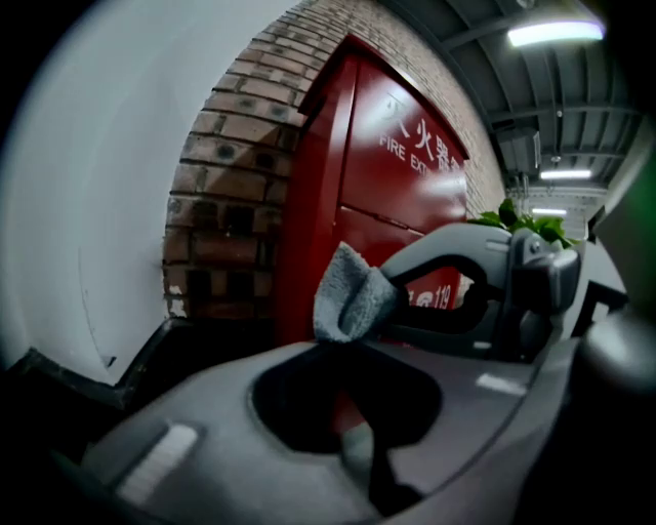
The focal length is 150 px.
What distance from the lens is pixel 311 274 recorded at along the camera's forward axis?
11.5 centimetres

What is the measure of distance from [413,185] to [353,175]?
9.0 centimetres

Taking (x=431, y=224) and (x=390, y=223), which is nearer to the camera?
(x=390, y=223)

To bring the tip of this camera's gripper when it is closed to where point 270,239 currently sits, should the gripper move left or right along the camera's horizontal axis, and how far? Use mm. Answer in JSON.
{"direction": "left", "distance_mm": 130}

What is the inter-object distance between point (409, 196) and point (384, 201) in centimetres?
4.4

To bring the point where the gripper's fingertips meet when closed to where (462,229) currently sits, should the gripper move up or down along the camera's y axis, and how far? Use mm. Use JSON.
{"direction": "up", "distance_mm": 73}

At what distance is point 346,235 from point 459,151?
36.7 cm

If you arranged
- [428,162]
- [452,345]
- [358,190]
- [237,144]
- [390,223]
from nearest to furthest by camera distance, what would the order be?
[452,345] < [358,190] < [390,223] < [428,162] < [237,144]

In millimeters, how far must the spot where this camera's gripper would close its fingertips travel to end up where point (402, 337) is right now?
44

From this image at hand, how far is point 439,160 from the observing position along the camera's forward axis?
19.1 centimetres

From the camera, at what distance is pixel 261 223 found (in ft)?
0.878

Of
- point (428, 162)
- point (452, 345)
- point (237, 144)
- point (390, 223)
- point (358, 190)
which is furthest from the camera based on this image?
point (237, 144)

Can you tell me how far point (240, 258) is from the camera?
257 mm

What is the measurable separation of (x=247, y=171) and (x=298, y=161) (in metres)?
0.107

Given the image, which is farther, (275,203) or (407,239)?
(275,203)

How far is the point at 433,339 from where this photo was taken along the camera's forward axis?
0.299 ft

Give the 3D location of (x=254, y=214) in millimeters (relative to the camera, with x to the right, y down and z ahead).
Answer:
(-146, -84, 260)

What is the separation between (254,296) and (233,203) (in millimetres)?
179

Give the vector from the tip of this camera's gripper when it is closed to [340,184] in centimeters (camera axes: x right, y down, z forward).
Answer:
(-0.3, -11.4, 0.6)

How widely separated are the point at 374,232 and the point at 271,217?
0.214 meters

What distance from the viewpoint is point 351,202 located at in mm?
123

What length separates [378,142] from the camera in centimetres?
12.9

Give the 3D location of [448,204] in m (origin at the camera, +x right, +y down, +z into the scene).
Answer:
(0.189, -0.093, 0.215)

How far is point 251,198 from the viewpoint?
9.94 inches

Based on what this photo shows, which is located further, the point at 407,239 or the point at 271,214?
the point at 271,214

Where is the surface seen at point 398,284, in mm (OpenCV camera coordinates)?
(46, 18, 106)

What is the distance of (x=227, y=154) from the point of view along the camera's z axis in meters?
0.217
